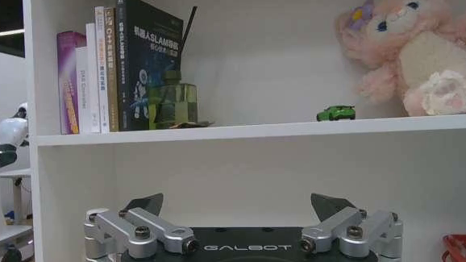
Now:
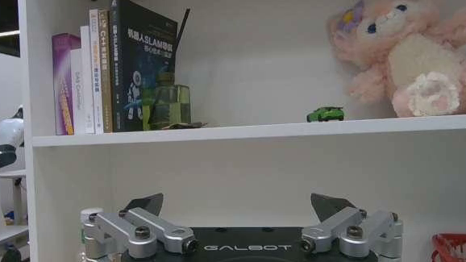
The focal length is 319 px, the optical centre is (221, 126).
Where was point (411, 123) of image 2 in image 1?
[423, 122]
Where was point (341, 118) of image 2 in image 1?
[352, 117]
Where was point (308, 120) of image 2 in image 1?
[318, 119]
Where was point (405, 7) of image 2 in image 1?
[416, 5]
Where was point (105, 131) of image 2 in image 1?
[111, 130]
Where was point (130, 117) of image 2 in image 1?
[136, 116]
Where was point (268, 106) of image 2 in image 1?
[275, 105]
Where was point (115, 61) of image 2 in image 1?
[122, 59]
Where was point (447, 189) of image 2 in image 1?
[458, 190]
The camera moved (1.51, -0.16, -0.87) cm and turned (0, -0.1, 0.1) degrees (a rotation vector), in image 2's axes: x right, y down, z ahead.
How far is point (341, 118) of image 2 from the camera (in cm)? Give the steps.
Match in image 1: (352, 117)
Lens distortion: small
With the camera's turn undone = (352, 117) rotated by (0, 0.1, -0.1) degrees = (353, 117)
Disparity in x = 353 - 341 = 12 px
Pixels from centre = 353 - 221 = 132 px
Depth = (focal length · move right - pixels from centre · move ahead) / disparity = (319 · 1.51 - 132 · (-0.87)) / 12 = (481.69 - (-114.84)) / 12 = 596.53 / 12 = 49.7 cm
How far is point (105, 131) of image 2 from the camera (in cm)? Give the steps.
Match in image 1: (111, 130)
Lens distortion: small
With the camera's turn undone = (111, 130) rotated by (0, 0.1, -0.1) degrees = (112, 130)
Disparity in x = 112 - 105 = 7 px, too small to triangulate
Estimated depth ≈ 60.5 cm
